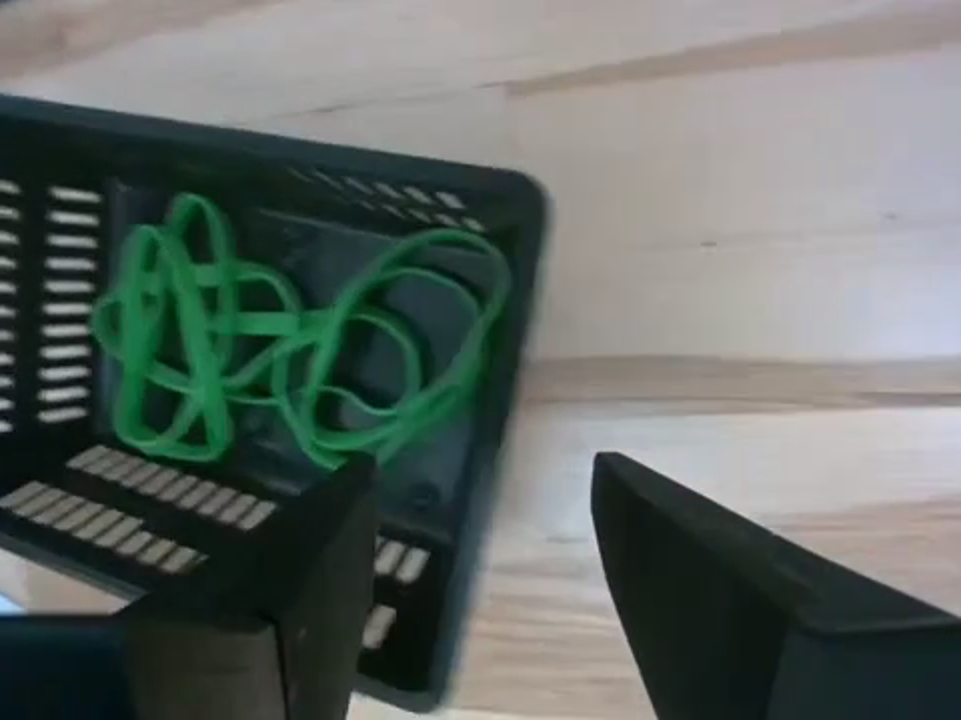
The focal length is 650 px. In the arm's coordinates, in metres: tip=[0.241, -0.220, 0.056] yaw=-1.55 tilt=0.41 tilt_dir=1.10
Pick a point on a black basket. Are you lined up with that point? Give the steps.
Black basket: at (43, 173)
Spot straight below the gripper: (563, 399)
Error right in the image: about -0.147 m
Error up in the image: about 0.062 m
Image right, in the arm's axes = (cos(yaw), sin(yaw)) = (cos(-1.55), sin(-1.55)) = (0.021, -1.000)
Image up, in the arm's axes = (-sin(yaw), cos(yaw)) = (1.000, 0.021)
Move = error right * image right + error up * image up = -0.147 * (0.021, -1.000) + 0.062 * (1.000, 0.021) = (0.059, 0.148) m
Target = tip + move = (0.241, -0.220) + (0.059, 0.148) = (0.300, -0.072) m
Length of the move = sqrt(0.059^2 + 0.148^2) = 0.159 m
Lined up (within 0.02 m)? 0.159 >= 0.02, so no
